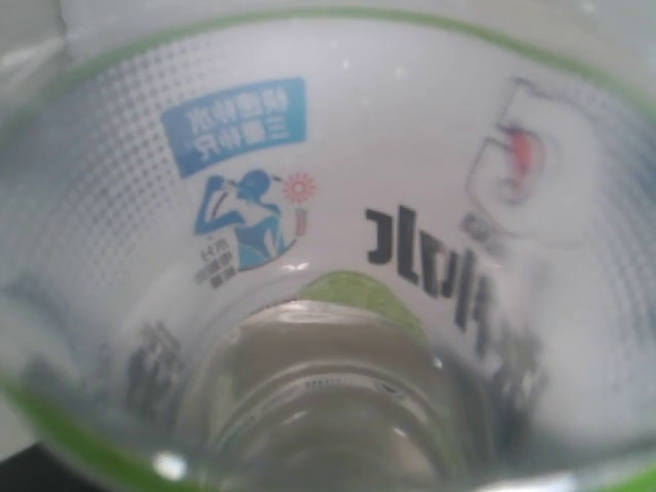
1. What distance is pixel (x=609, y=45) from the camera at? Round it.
approx. 36 cm
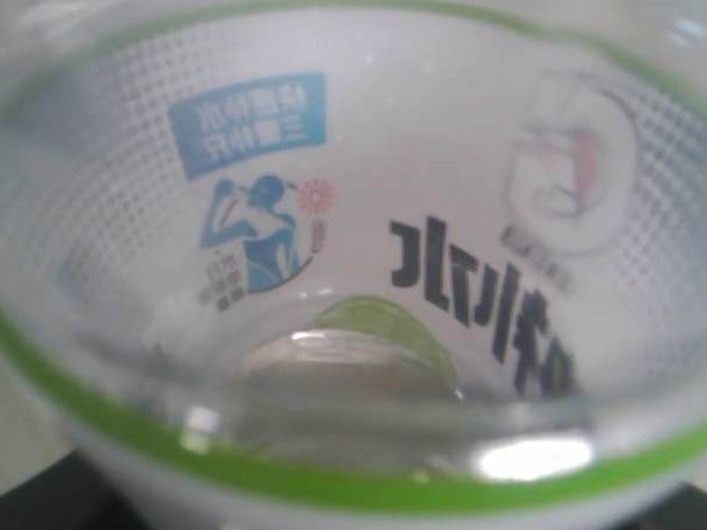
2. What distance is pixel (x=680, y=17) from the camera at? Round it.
approx. 36 cm
